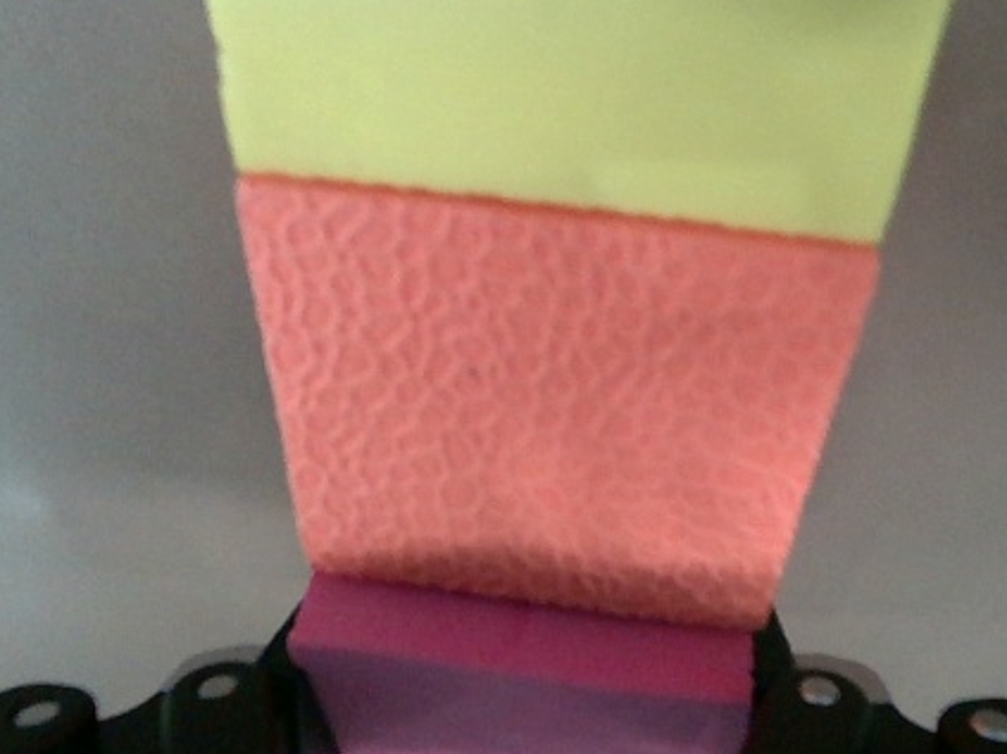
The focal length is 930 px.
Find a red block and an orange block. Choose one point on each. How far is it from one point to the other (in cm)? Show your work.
Red block: at (524, 655), depth ≈ 11.3 cm
Orange block: at (560, 412), depth ≈ 10.3 cm
Difference in the image plane ≈ 3.2 cm
Depth difference = 11.3 - 10.3 = 1.0 cm
Distance = √(difference in the image plane² + depth difference²) = √(3.2² + 1.0²) = 3.4 cm
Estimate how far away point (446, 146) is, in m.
0.09
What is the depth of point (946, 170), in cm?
14.0
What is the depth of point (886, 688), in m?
0.23
